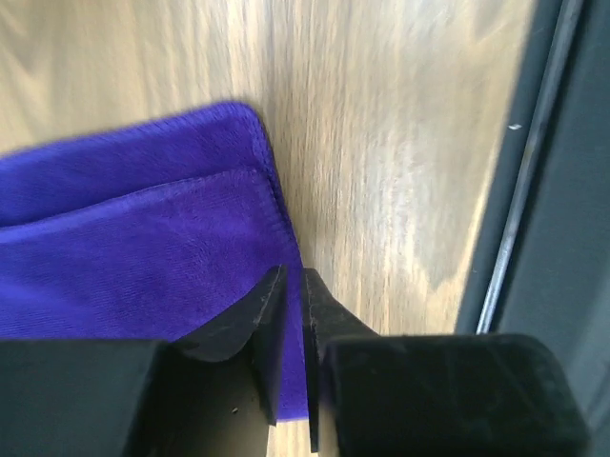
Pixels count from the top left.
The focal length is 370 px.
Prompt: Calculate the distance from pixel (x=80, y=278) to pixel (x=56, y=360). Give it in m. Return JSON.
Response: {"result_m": 0.162}

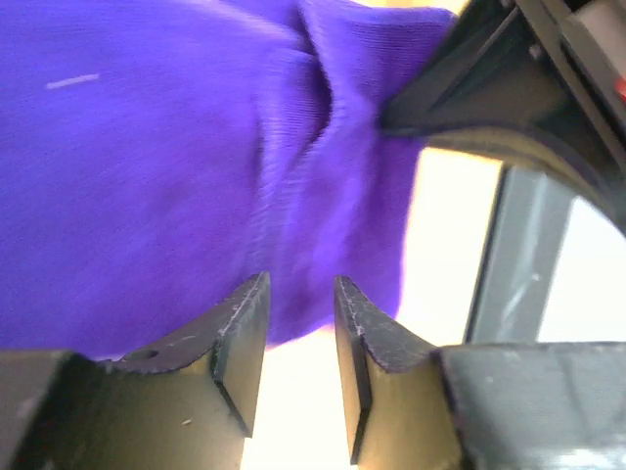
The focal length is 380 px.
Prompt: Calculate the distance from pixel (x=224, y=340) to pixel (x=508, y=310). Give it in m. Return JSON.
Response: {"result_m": 0.332}

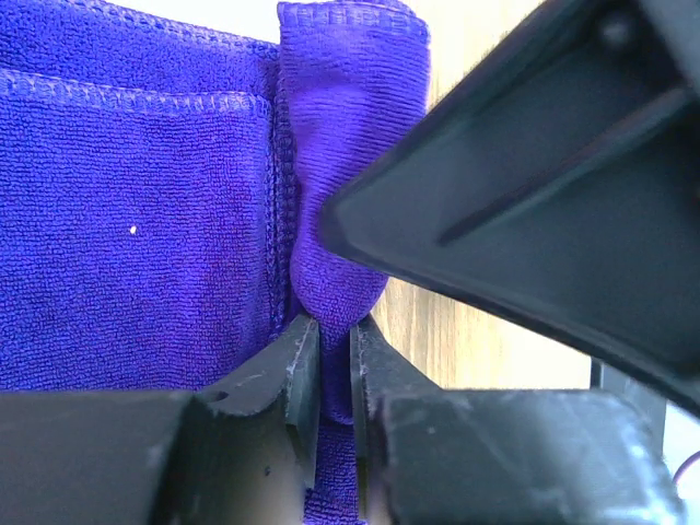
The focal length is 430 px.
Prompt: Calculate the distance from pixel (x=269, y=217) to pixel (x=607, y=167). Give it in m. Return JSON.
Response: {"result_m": 0.093}

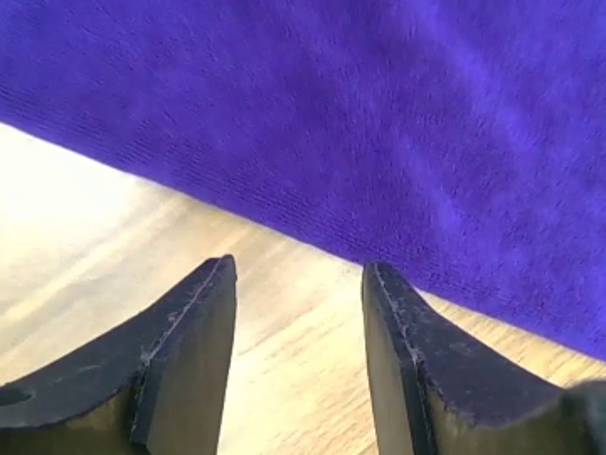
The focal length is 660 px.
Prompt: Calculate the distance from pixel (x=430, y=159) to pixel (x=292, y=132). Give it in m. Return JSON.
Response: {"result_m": 0.045}

